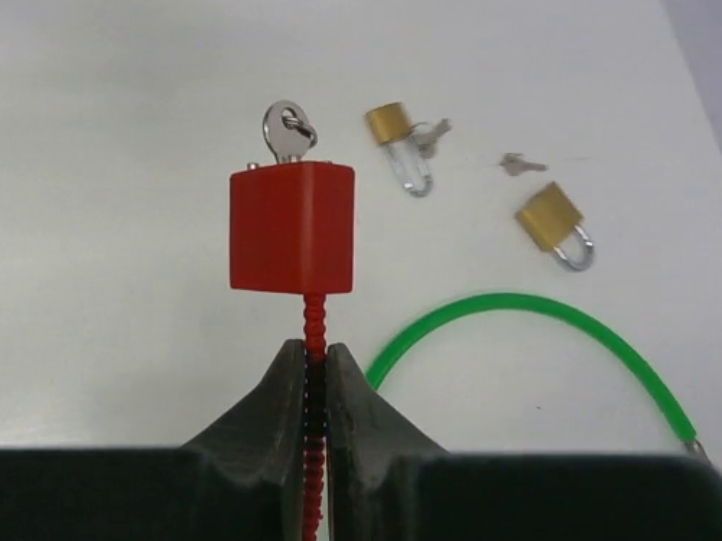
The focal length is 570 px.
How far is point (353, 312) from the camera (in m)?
0.382
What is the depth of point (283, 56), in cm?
42.1
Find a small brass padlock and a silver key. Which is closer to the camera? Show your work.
Small brass padlock: pixel (550, 218), depth ≈ 44.2 cm
Silver key: pixel (290, 136), depth ≈ 13.8 cm
Depths: 13.8 < 44.2
Closer: silver key
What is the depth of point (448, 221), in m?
0.428
